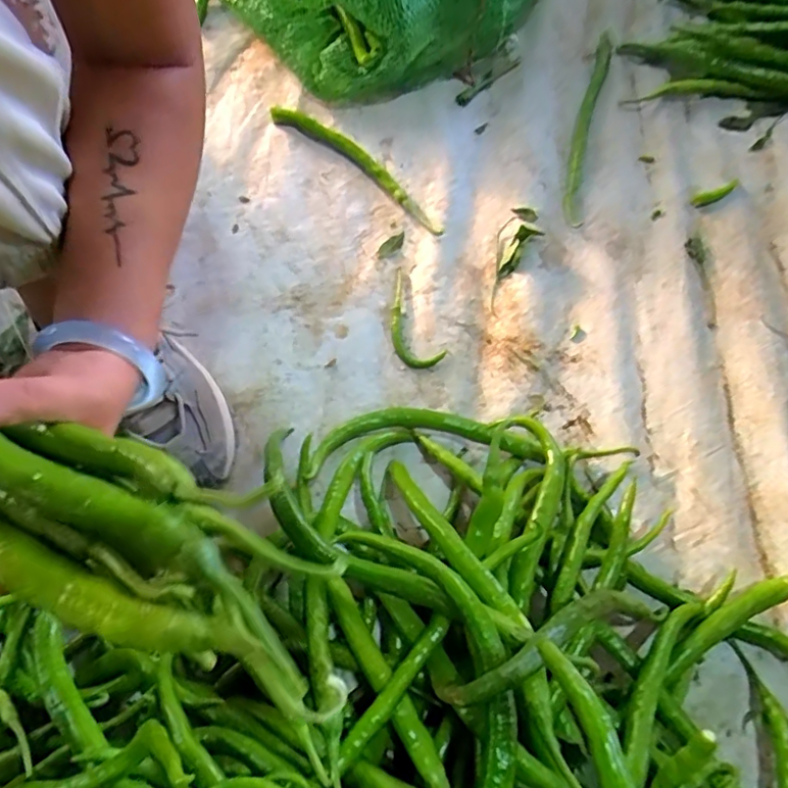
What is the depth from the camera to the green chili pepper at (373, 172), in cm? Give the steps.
Edge pixels: (270, 109), (441, 228)
Physical span across the line of sight: about 21.9 cm
Span in the image = sqrt((441 - 270)^2 + (228 - 109)^2) = 208 px
Focal length: about 580 px
Depth = focal length * physical span / span in the image = 580 * 21.9 / 208 = 61.1 cm
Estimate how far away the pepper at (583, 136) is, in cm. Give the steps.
Edge pixels: (605, 32), (568, 224)
Physical span across the line of sight: about 21.6 cm
Span in the image = sqrt((605 - 568)^2 + (224 - 32)^2) = 196 px
Depth = focal length * physical span / span in the image = 580 * 21.6 / 196 = 63.9 cm
